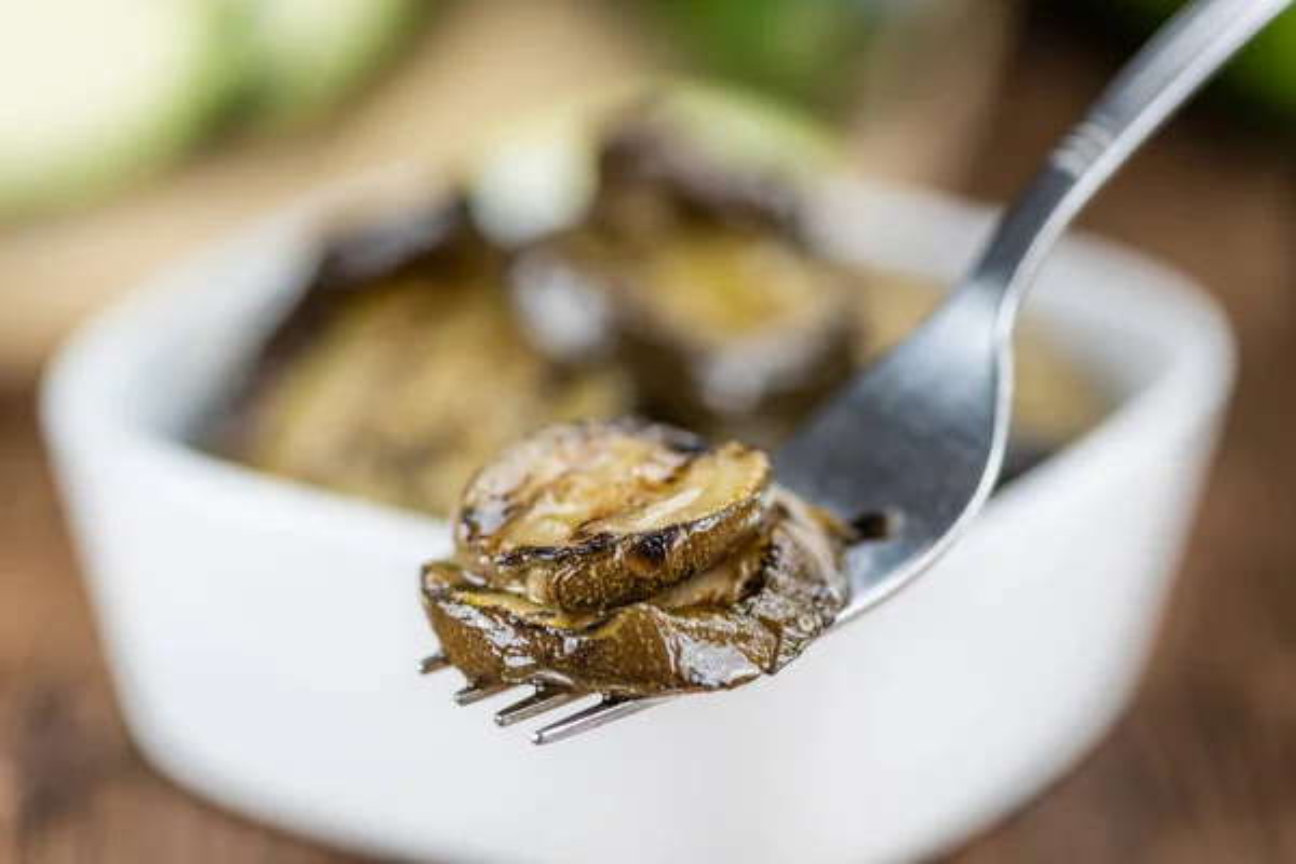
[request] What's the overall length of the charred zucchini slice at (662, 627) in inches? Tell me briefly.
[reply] 1.4 inches or so.
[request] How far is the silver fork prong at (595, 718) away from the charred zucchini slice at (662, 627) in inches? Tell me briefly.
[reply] The distance is about 0.5 inches.
